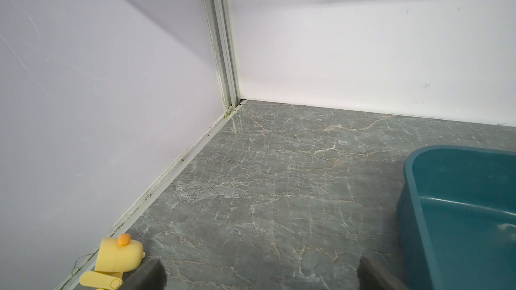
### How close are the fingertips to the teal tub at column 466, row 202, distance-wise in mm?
254 mm

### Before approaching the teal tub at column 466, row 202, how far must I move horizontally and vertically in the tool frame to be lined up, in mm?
right: 227 mm; down: 46 mm

